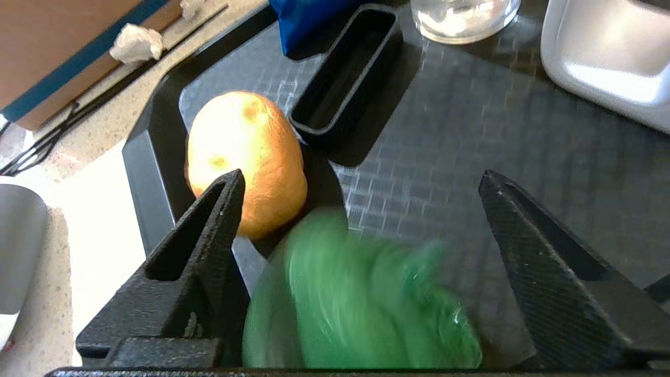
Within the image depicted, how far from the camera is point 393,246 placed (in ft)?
0.602

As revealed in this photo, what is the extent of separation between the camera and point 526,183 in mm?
174

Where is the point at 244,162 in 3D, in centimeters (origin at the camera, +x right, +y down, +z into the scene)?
(-4.8, -1.3, 17.6)

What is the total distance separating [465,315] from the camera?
159 millimetres

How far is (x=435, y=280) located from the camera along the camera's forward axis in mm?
170

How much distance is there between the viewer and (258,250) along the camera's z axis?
20.8 centimetres

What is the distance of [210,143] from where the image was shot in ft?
0.600

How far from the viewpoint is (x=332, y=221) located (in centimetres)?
19.5

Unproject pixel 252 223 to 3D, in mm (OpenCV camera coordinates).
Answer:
(-46, 19, 182)

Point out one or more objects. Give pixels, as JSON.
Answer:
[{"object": "dark gridded tray", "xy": [497, 131]}, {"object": "glass", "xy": [463, 18]}, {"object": "white container", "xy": [607, 52]}, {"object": "narrow black box", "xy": [345, 68]}]

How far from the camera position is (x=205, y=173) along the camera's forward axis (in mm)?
184
